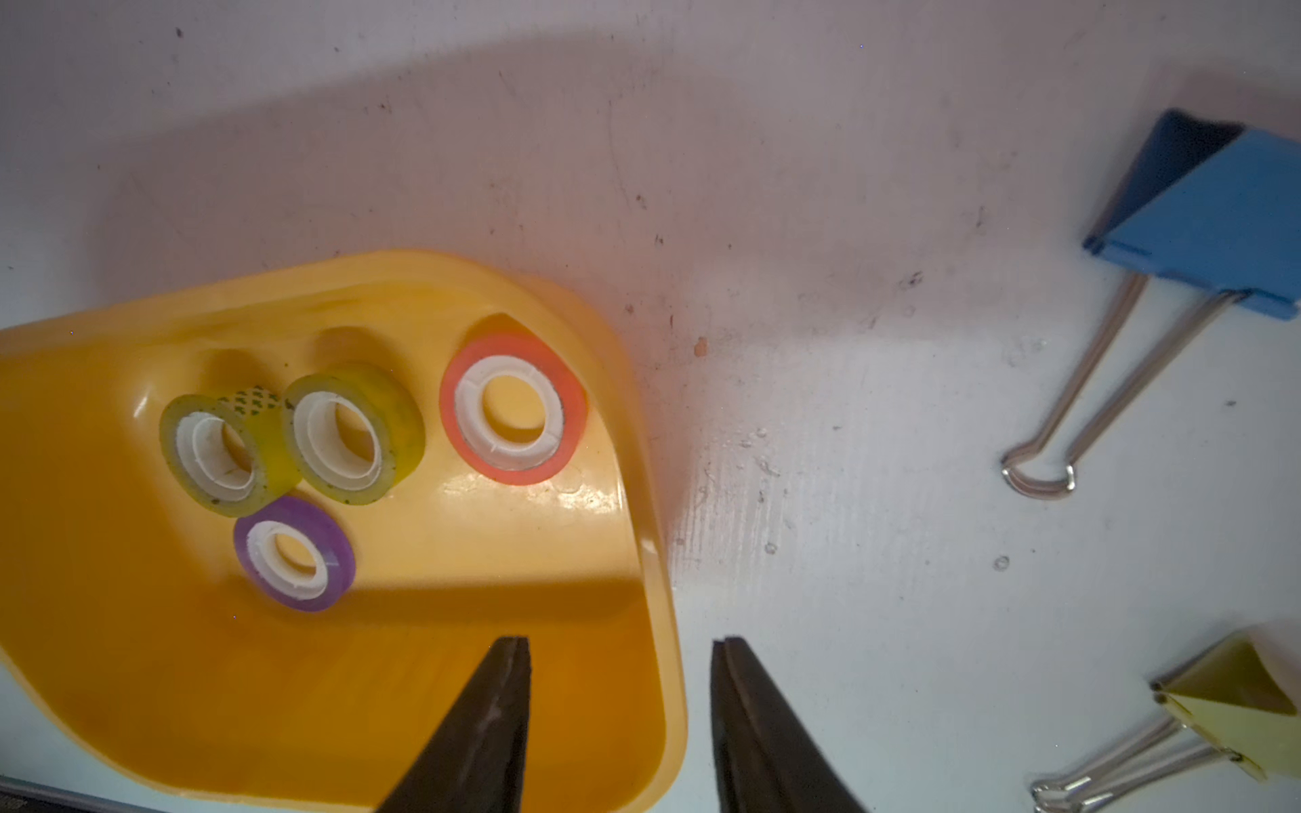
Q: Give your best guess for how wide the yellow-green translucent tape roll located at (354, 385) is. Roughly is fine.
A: Roughly 49 millimetres.
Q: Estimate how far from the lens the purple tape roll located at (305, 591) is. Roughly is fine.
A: Roughly 208 millimetres.
